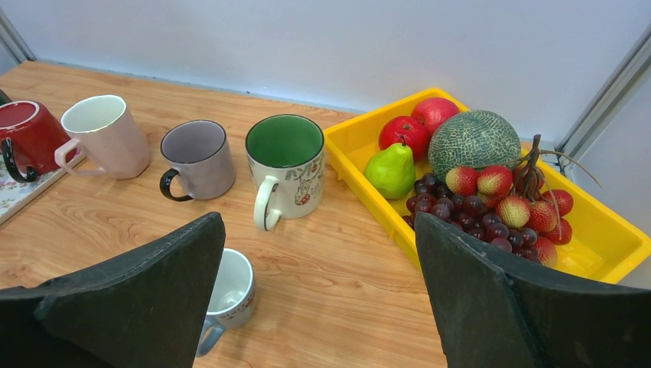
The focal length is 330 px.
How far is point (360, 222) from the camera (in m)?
0.471
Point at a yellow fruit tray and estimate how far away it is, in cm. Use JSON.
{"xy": [606, 249], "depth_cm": 41.6}
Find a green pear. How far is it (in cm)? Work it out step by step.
Location: (389, 170)
Edge pixels: (378, 152), (411, 188)
Apparent size = √((411 − 378)² + (188 − 152)²) = 49 px
Physical size ≈ 6.9 cm
Distance = focal length × physical size / apparent size = 330 × 6.9 / 49 = 46.5 cm
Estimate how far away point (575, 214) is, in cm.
43.7
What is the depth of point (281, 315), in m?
0.387
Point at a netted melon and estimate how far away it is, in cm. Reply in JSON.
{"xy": [475, 139], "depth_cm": 41.7}
